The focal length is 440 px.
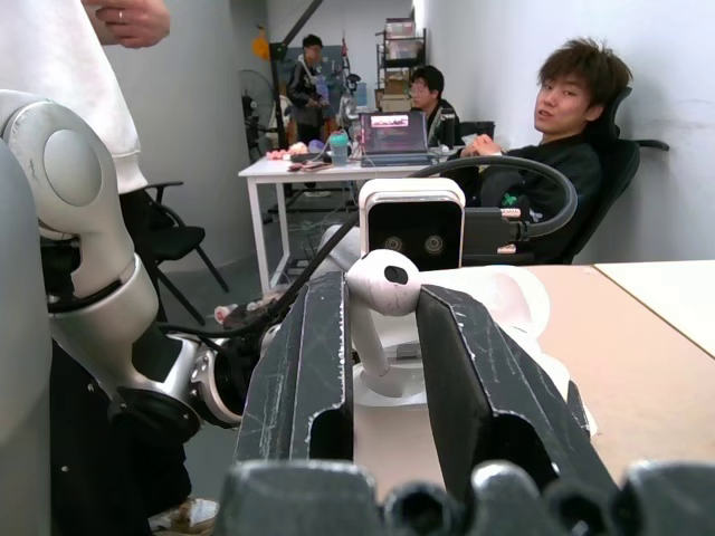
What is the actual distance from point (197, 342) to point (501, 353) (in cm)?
29.8

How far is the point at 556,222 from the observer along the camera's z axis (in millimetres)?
197

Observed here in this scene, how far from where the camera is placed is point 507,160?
0.804ft

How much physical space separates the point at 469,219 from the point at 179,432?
0.267 meters

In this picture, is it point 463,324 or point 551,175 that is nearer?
point 463,324

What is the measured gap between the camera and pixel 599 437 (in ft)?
1.187

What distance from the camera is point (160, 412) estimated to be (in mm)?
316

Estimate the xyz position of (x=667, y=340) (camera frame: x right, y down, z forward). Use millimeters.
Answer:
(359, 84, 499)

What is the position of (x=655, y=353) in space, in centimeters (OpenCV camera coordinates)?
(32.9, 9.5, 47.6)

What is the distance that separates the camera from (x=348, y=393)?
0.062 meters

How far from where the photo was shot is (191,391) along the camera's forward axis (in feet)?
1.048

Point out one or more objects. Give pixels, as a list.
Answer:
- laptop [393, 132]
- desk [335, 173]

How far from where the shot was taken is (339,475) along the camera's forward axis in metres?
0.047

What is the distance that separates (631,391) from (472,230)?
1.103 feet

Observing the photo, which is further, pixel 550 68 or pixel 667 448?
pixel 550 68

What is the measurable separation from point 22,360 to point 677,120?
126.2 cm

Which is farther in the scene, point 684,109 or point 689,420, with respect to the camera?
point 684,109

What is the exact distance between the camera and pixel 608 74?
3.633ft
